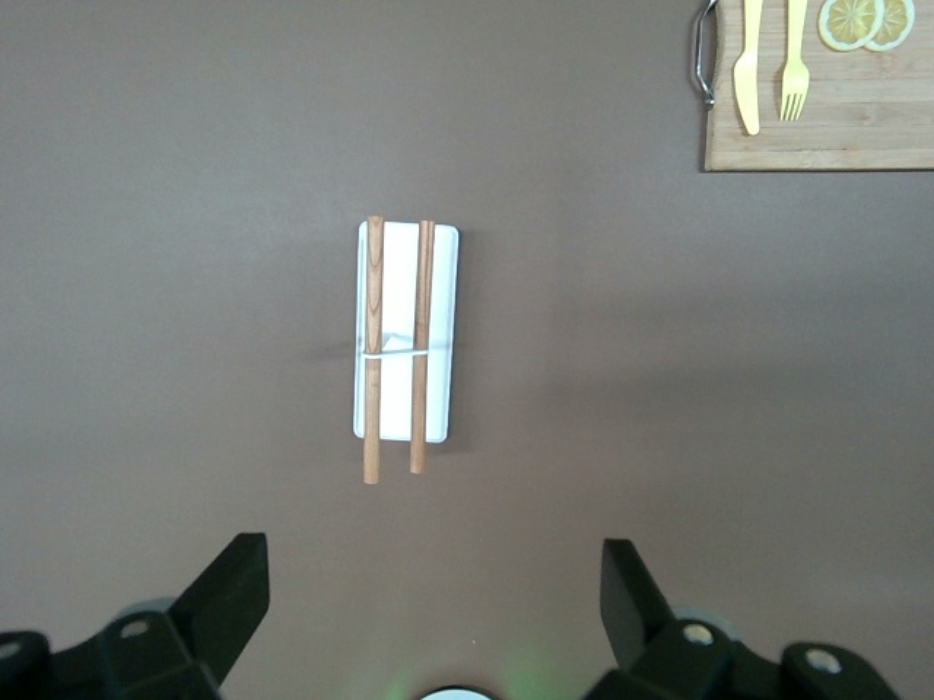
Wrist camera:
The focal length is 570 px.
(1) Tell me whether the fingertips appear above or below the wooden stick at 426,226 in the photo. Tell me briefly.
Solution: In the photo, the fingertips are below the wooden stick at 426,226.
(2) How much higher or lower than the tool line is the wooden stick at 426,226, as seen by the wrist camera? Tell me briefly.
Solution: 14.6 centimetres up in the tool frame.
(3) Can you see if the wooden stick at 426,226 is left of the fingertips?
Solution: yes
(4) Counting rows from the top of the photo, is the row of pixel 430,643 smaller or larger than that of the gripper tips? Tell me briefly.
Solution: The row number is larger for pixel 430,643.
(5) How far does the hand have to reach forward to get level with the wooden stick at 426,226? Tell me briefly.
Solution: 34.9 centimetres.
